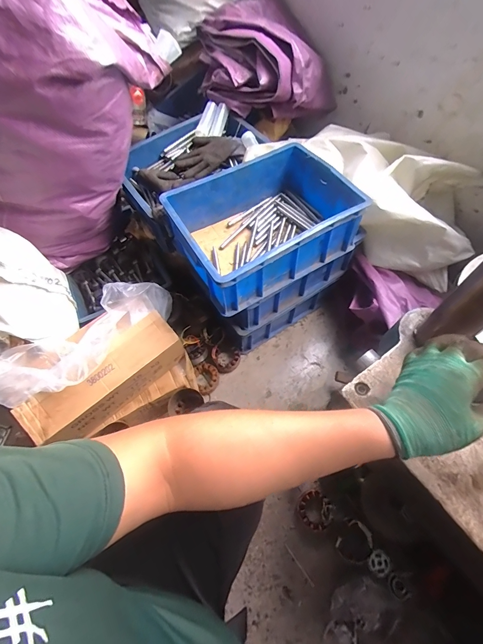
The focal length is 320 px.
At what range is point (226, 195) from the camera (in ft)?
2.70

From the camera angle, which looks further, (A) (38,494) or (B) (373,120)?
(B) (373,120)

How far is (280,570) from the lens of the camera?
0.73m

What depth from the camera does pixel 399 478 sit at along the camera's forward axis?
0.68 meters

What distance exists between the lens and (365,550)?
70.8 centimetres

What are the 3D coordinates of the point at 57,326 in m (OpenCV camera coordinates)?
(-0.467, 0.011, 0.805)

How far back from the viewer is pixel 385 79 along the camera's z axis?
919mm

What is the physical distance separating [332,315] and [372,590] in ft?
2.30

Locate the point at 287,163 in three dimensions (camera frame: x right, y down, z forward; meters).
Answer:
(0.124, -0.423, 0.845)

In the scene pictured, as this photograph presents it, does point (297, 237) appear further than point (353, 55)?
No

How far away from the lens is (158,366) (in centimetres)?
78.4

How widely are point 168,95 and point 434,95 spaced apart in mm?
840

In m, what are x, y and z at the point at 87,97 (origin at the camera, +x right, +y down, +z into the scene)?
(-0.284, -0.415, 0.585)

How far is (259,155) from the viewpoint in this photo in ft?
2.66

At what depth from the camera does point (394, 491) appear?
2.227 feet

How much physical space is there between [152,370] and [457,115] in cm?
102.3

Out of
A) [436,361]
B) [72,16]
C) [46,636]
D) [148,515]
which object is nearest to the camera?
[46,636]

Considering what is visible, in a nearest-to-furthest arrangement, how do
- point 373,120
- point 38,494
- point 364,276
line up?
point 38,494 → point 364,276 → point 373,120

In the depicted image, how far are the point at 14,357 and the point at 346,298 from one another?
35.83 inches

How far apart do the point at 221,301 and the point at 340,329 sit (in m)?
0.50

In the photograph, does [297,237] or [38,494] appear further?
[297,237]

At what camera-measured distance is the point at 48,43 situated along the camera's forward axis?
47.7cm

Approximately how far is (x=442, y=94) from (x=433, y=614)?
123.3 centimetres
